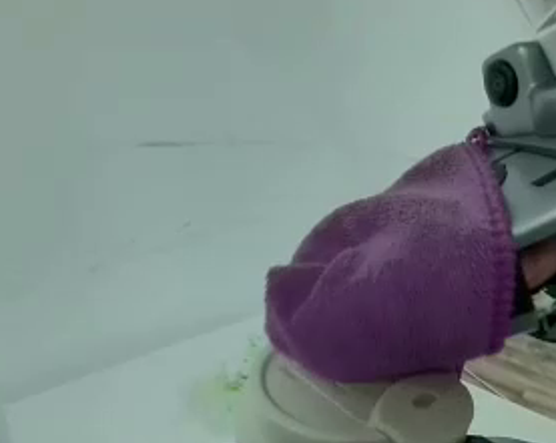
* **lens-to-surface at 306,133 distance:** 62 centimeters.
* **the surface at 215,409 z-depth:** 31 centimeters.
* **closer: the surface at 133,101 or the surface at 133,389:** The surface at 133,389.
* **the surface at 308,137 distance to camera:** 62 centimeters.
